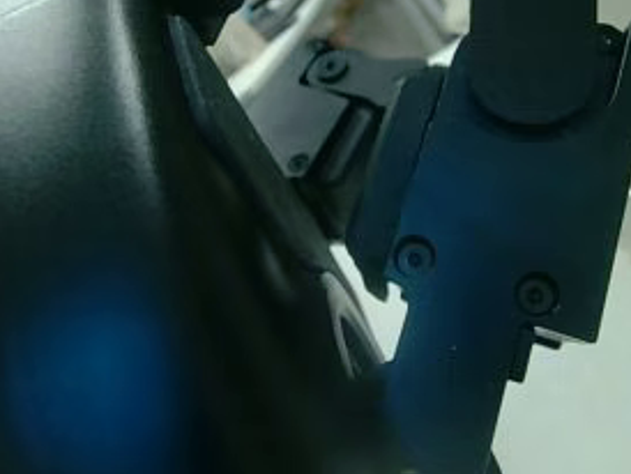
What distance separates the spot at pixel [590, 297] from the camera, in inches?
2.8 in
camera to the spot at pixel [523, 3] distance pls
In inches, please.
2.8 in
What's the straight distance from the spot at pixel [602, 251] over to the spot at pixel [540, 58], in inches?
0.9 in
